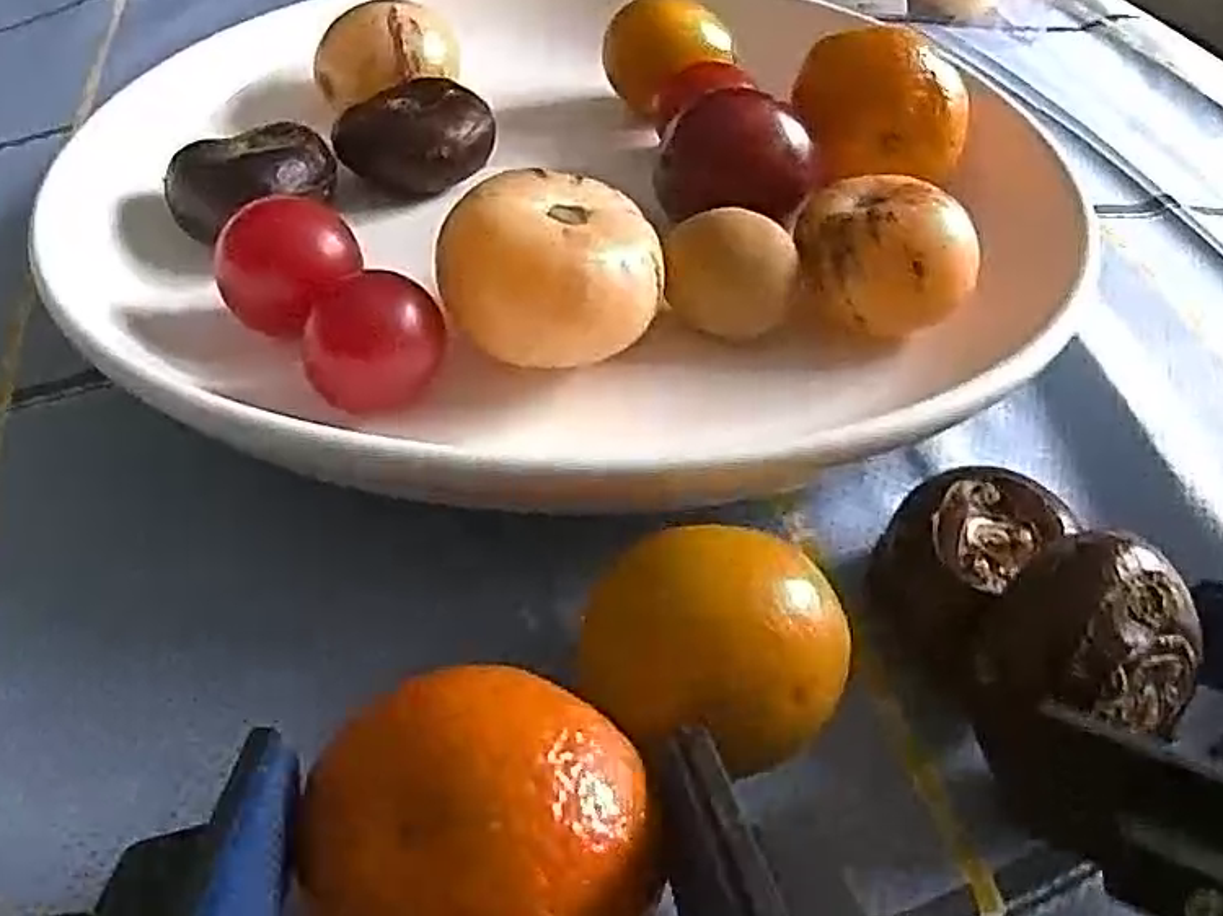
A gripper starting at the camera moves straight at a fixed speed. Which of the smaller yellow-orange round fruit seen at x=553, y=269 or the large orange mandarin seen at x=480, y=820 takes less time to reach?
the large orange mandarin
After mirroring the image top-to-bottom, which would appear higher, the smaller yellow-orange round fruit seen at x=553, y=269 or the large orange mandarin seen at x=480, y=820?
the large orange mandarin
